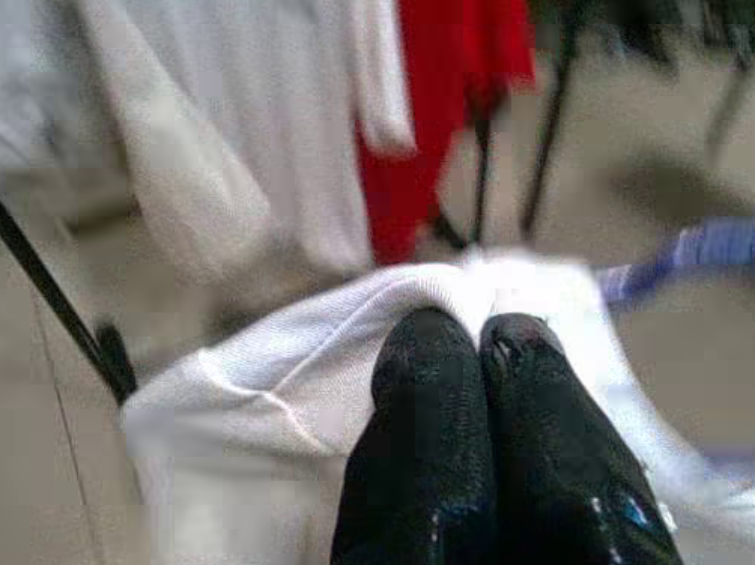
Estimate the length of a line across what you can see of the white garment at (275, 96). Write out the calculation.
Real span ≈ 26.6 cm
Endpoints: (115, 104), (407, 91)
Span in the image = √((407 − 115)² + (104 − 91)²) = 292 px
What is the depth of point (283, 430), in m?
0.117
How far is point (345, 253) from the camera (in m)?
0.770
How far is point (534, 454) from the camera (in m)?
0.064
